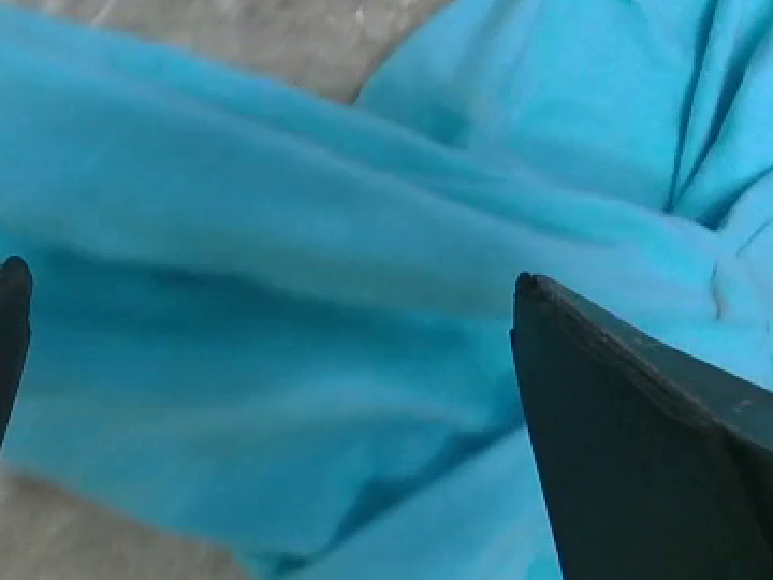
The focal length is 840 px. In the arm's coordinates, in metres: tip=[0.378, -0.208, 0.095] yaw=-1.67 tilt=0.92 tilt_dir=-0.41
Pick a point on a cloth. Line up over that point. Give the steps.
Cloth: pixel (675, 127)
Where the gripper would land: (203, 262)
Offset right in the image: about 0.163 m
Offset up in the image: about 0.036 m
Image right, in the arm's axes = (cos(yaw), sin(yaw)) = (cos(-1.67), sin(-1.67)) = (-0.099, -0.995)
Image up, in the arm's axes = (-sin(yaw), cos(yaw)) = (0.995, -0.099)
Move = offset right * image right + offset up * image up = 0.163 * (-0.099, -0.995) + 0.036 * (0.995, -0.099) = (0.020, -0.166) m
New position = tip + move = (0.378, -0.208) + (0.020, -0.166) = (0.398, -0.374) m
Length of the move = sqrt(0.020^2 + (-0.166)^2) = 0.167 m
Lined up before moving (within 0.02 m)? 0.167 >= 0.02, so no
